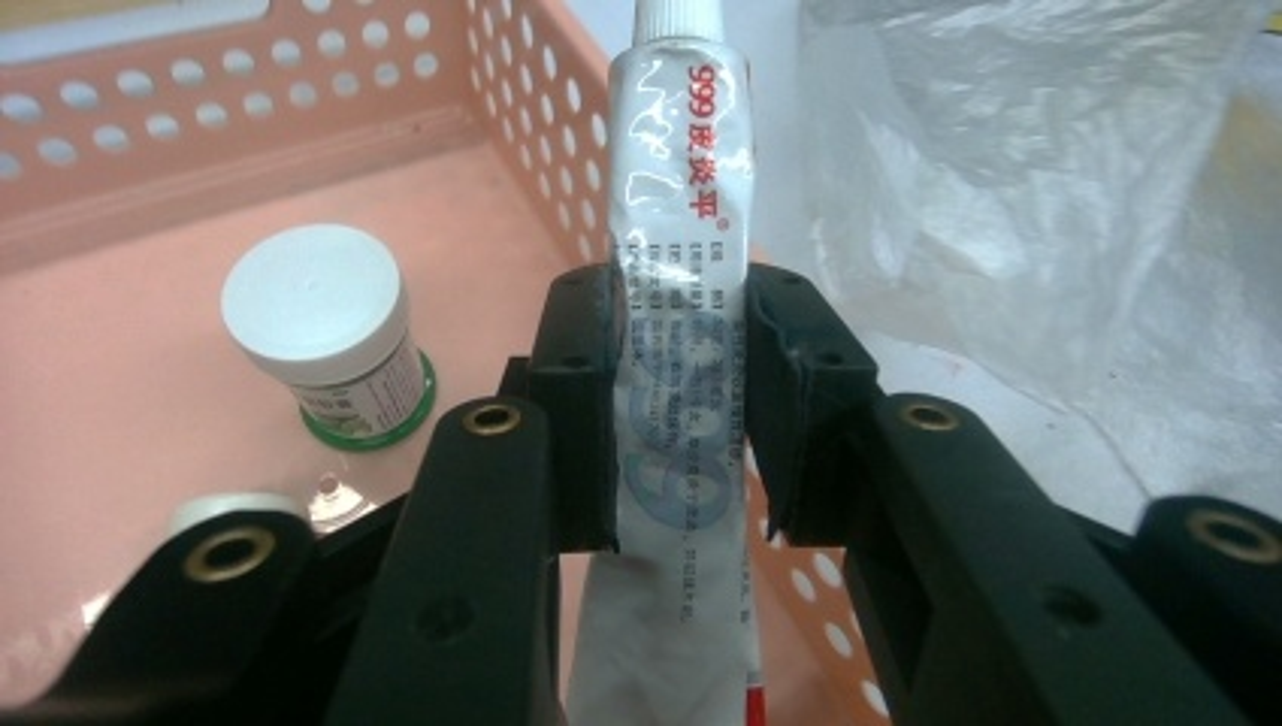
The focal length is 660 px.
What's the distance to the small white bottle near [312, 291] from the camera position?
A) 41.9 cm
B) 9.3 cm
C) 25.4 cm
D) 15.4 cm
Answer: D
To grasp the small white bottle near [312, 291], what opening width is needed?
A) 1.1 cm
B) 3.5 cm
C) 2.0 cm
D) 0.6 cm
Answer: B
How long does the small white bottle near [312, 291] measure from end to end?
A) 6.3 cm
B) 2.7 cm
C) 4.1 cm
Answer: A
